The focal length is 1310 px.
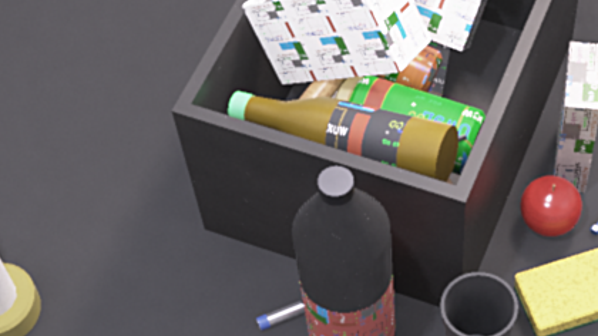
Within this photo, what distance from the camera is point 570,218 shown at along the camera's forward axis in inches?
54.20

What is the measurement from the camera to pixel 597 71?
1340 mm

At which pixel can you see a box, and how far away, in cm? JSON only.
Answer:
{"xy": [338, 22], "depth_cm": 127.4}

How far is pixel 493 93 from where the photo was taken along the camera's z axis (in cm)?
152.7

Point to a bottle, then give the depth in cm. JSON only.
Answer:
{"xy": [346, 278], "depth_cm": 115.7}

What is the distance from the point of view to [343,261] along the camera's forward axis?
44.96 inches

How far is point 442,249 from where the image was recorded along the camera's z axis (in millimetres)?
1279

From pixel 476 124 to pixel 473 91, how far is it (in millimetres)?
210

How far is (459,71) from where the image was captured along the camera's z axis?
154.8 centimetres

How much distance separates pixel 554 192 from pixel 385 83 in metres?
0.214

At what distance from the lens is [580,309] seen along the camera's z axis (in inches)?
52.49

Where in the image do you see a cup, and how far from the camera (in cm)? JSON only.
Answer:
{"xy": [477, 316], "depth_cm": 132.8}

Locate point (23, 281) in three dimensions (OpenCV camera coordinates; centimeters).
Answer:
(-29.0, 12.0, 140.0)

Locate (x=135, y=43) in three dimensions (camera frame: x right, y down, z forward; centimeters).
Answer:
(-19.8, -15.1, 161.7)

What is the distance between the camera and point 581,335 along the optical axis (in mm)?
1347
